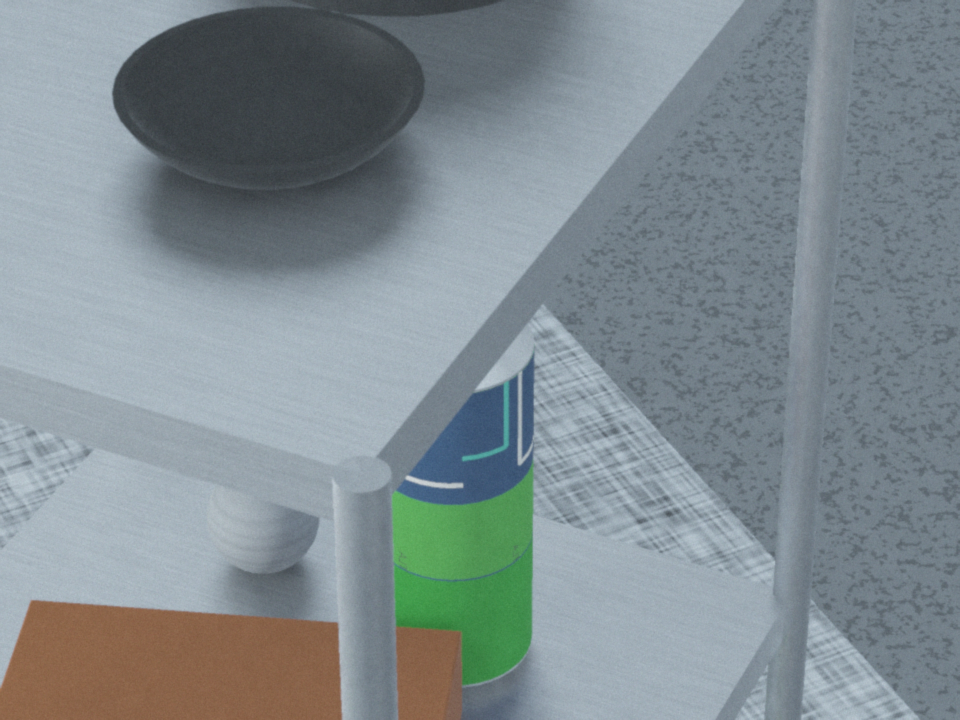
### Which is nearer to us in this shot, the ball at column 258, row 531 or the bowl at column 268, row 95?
The bowl

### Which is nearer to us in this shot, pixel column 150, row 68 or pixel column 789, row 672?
Pixel column 150, row 68

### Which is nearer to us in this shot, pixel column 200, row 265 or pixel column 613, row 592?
Pixel column 200, row 265

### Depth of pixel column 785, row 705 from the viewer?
113.4 centimeters

